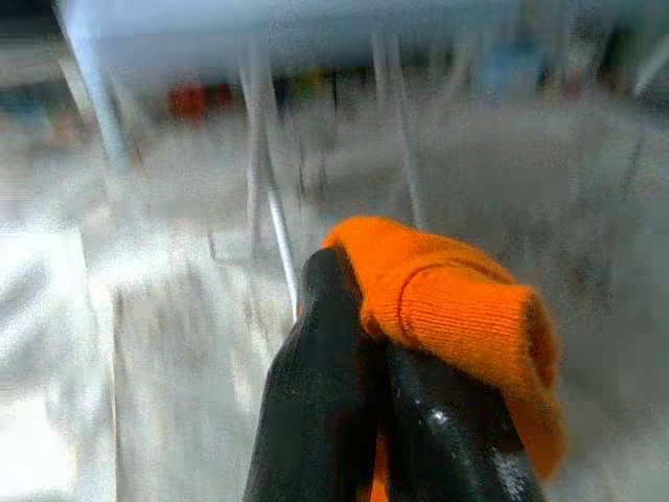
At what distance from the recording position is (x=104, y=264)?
3.757 feet

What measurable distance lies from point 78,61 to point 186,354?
0.732 meters

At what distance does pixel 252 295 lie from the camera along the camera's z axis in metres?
1.051

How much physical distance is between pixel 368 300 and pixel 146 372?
956mm

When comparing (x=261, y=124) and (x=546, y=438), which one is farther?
(x=261, y=124)

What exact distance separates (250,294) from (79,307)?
0.418 metres

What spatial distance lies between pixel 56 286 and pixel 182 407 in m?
0.537

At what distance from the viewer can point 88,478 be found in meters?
0.744

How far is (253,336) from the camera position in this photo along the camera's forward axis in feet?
3.145

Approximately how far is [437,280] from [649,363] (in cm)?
107.0

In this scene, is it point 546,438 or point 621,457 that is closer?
point 546,438

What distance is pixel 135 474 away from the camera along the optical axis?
746 millimetres

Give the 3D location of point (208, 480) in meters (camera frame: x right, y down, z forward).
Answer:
(-0.226, 0.399, 0.736)

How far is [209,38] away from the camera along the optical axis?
13.18 inches

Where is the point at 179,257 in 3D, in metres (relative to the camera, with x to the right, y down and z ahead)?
(-0.436, 0.013, 1.160)

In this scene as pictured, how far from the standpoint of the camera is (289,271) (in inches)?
34.39

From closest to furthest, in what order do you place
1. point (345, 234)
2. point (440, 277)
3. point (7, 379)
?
point (440, 277)
point (345, 234)
point (7, 379)

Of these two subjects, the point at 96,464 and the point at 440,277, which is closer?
the point at 440,277

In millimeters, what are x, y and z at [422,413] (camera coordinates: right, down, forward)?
(11, 21, 55)

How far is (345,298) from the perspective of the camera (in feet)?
0.226

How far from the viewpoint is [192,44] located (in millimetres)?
332

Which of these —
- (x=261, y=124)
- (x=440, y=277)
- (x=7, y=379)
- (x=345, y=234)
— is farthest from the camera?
(x=7, y=379)

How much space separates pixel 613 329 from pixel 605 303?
77mm
